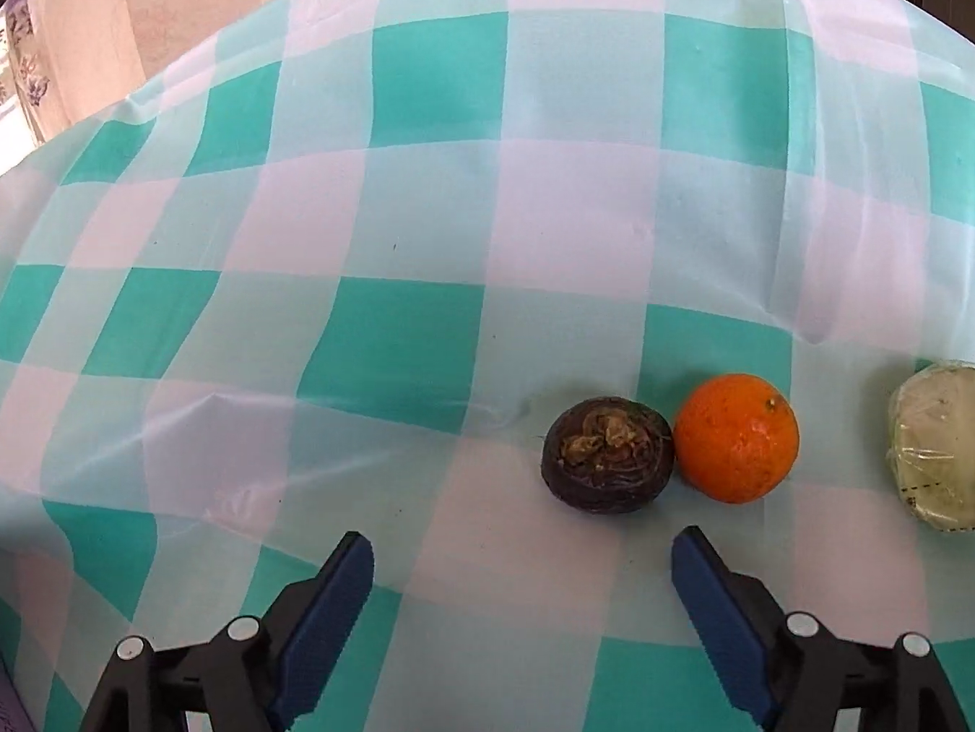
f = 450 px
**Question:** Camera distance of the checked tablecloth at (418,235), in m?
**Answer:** 0.152 m

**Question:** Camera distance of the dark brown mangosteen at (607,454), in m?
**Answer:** 0.118 m

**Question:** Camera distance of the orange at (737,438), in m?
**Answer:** 0.108 m

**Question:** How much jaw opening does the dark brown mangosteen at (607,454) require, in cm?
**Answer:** 3.7 cm

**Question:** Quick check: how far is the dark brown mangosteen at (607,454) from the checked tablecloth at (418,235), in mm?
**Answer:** 104 mm

